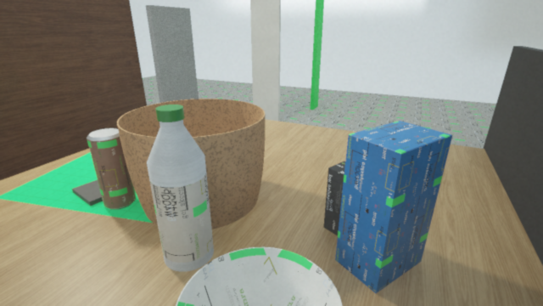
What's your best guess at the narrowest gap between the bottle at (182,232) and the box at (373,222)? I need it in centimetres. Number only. 16.9
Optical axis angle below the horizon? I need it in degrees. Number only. 23
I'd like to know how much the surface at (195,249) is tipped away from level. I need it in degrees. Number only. 90
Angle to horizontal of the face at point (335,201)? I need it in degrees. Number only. 90
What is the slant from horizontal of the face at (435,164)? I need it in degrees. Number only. 90
